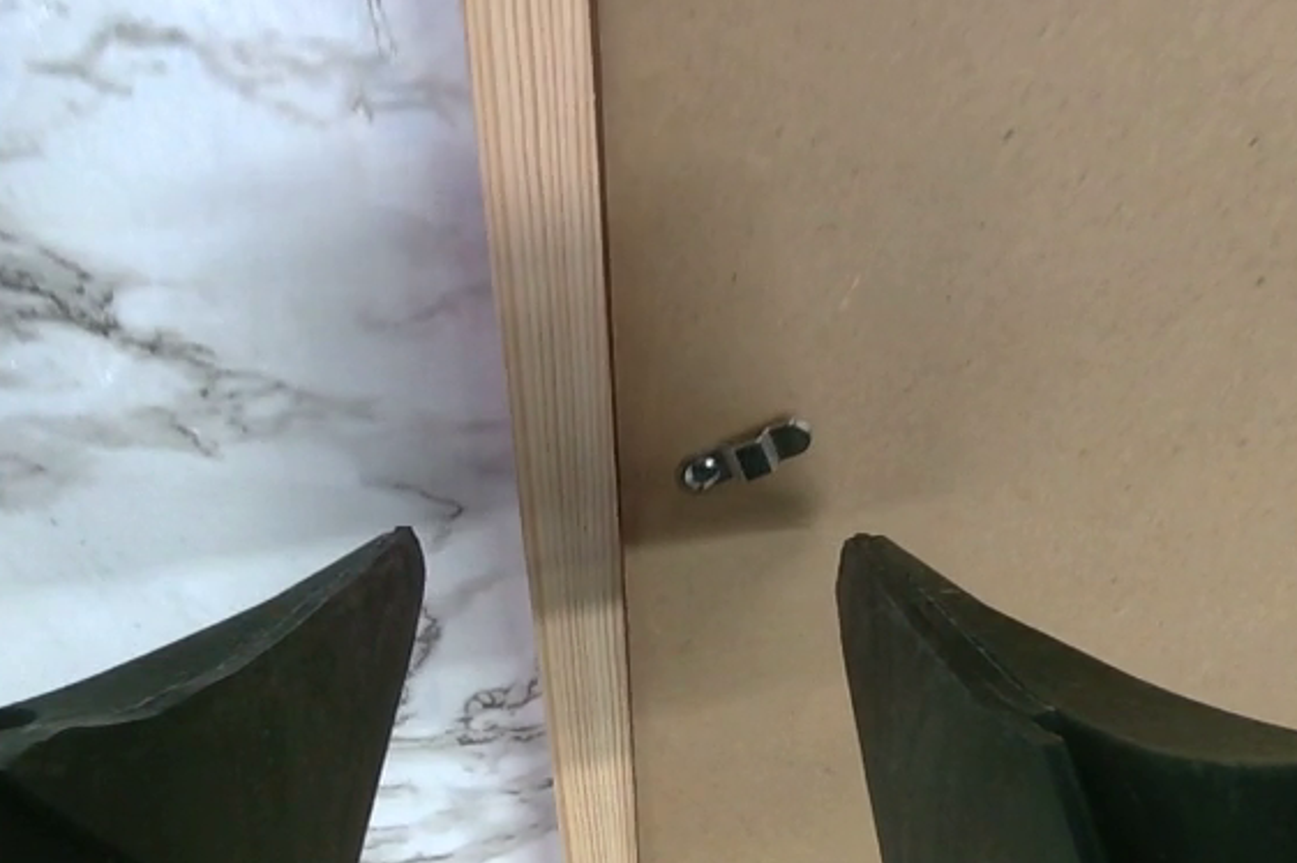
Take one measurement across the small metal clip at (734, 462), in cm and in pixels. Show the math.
Actual size ≈ 2.4 cm
Edges: (680, 484), (809, 434)
Apparent size = sqrt((809 - 680)^2 + (484 - 434)^2) = 138 px
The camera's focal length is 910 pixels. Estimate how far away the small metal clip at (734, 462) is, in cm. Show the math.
Distance = focal length * actual size / apparent size = 910 * 2.4 / 138 = 15.8 cm
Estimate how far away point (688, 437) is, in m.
0.156
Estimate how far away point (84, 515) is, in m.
0.149
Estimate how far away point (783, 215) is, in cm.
14.0
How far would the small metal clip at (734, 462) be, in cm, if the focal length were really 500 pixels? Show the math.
Distance = focal length * actual size / apparent size = 500 * 2.4 / 138 = 8.7 cm
